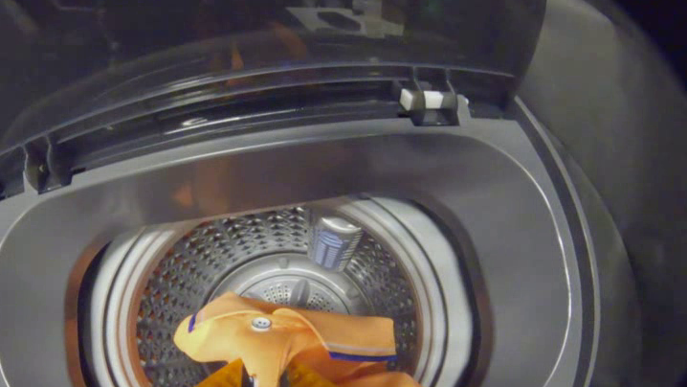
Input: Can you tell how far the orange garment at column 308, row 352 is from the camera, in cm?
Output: 12.8
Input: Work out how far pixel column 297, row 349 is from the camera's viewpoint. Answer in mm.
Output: 126
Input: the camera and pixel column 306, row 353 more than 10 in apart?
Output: No
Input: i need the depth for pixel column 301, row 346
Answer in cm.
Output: 12.9
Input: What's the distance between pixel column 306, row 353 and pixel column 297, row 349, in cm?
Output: 0.6
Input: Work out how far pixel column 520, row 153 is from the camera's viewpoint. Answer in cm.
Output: 14.3
